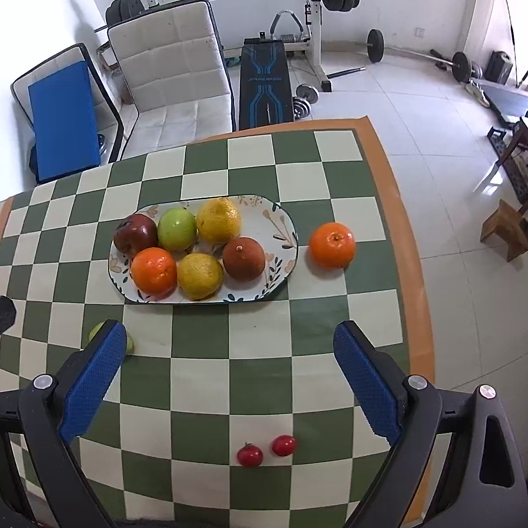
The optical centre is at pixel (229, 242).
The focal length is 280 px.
camera frame is x right, y down, z forward. where is the lemon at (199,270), in centimetres?
(-3.4, 2.9, 32.8)
